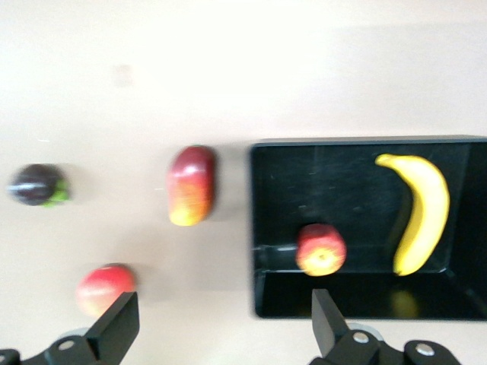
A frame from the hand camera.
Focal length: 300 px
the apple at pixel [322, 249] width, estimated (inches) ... 2.6
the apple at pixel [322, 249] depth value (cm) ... 40.1
